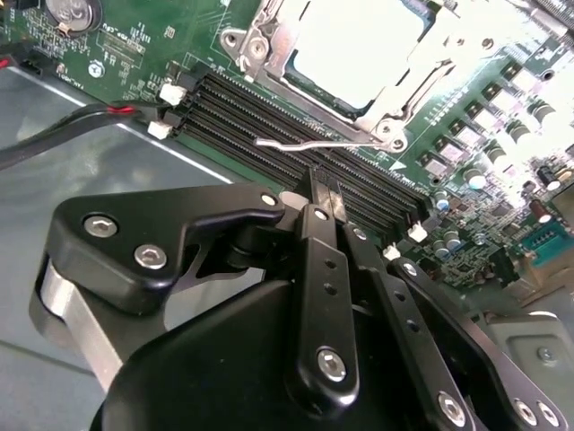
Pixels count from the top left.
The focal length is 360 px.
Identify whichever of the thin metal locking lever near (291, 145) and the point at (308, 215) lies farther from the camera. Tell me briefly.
The thin metal locking lever near (291, 145) is farther.
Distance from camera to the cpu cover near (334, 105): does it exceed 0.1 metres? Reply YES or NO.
YES
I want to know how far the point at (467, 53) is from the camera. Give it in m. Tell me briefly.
Roughly 0.147 metres.
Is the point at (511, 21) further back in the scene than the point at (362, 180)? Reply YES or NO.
NO
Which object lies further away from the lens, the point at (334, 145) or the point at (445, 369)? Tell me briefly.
The point at (334, 145) lies farther out.
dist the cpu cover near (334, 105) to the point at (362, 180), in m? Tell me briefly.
Somewhere around 0.046 metres.
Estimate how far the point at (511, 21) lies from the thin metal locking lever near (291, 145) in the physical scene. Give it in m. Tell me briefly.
Approximately 0.106 metres.
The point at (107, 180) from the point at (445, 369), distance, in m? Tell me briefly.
Roughly 0.147 metres in a straight line.
